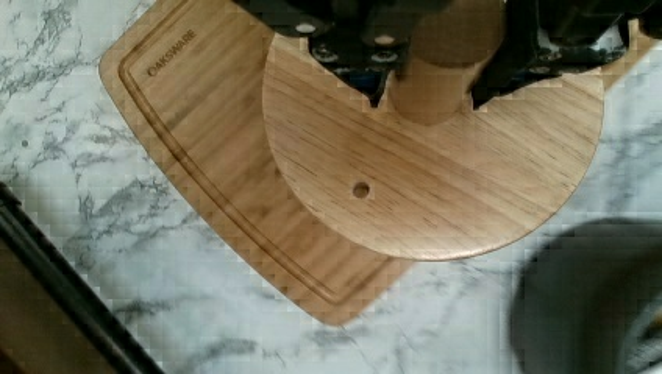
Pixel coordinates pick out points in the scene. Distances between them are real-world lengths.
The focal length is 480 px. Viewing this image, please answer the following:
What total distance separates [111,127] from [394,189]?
0.307m

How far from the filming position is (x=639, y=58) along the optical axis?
37.3 cm

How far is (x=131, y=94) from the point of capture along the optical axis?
0.388 metres

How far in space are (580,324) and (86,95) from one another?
40.6 centimetres

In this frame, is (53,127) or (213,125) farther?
(53,127)

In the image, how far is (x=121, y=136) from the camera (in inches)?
16.06

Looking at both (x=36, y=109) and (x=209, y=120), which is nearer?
(x=209, y=120)

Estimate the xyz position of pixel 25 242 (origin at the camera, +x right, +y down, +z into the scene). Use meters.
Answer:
(-0.210, 0.040, 0.324)

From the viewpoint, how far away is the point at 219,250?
0.398m

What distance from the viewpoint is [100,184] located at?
1.341 feet

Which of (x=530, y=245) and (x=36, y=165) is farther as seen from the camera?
(x=36, y=165)

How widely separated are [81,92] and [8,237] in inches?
5.69

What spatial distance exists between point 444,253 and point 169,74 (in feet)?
0.936

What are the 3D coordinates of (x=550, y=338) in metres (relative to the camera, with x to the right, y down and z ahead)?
(0.130, 0.096, 0.297)

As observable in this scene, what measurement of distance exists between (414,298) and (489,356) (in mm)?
74

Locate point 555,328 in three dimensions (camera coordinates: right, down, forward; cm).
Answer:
(13.2, 8.9, 29.5)

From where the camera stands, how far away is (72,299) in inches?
12.64

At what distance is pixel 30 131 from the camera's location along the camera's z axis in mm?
416

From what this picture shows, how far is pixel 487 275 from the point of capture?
0.384 meters

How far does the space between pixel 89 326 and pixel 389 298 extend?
0.217 metres

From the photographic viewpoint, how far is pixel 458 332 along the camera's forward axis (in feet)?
1.268
